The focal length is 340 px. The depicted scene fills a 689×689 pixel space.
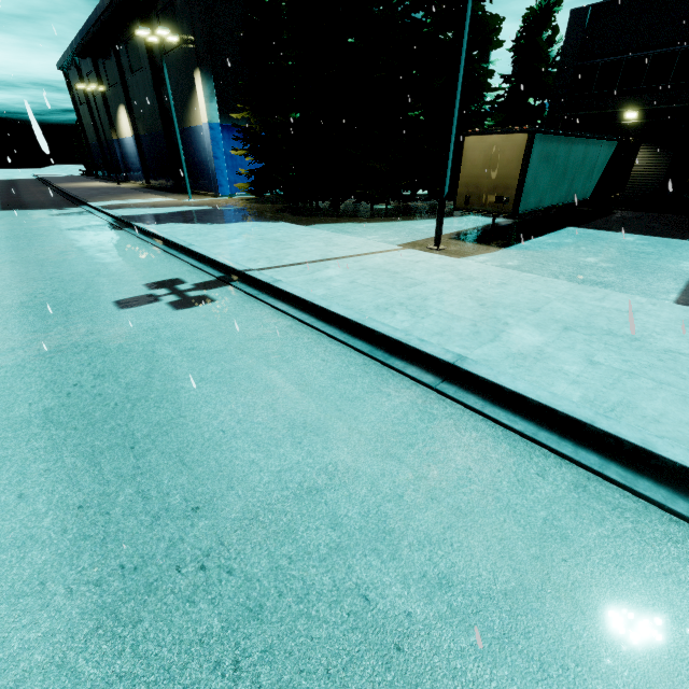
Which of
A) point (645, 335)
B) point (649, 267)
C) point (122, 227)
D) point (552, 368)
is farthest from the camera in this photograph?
point (122, 227)

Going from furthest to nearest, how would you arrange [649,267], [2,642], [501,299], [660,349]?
[649,267]
[501,299]
[660,349]
[2,642]

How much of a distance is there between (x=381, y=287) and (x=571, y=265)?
20.6ft

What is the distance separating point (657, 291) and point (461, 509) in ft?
27.7

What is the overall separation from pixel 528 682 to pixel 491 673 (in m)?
0.21

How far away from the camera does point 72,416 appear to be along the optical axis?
4.36 metres

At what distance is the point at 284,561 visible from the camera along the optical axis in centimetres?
278

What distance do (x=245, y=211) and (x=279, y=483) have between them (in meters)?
20.3

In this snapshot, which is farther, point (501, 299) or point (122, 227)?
point (122, 227)

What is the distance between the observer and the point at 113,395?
4738mm

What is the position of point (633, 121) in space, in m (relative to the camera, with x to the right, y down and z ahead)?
(16.06, -12.41, 19.14)

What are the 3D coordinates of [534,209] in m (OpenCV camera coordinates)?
(6.67, -4.75, 12.10)

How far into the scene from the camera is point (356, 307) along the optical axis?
269 inches

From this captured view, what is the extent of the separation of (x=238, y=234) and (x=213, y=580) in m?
13.0

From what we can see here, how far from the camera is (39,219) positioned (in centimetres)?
1900

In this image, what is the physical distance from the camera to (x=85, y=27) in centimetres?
3791

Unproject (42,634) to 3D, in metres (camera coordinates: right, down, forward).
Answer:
(-2.06, 1.98, 2.35)

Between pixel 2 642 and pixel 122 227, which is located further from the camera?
pixel 122 227

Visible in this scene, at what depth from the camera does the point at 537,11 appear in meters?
22.1

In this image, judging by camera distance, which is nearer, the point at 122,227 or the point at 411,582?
the point at 411,582

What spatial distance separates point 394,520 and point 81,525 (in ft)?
9.13

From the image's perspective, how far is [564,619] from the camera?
7.94 feet

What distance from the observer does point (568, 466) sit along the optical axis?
3.62 meters
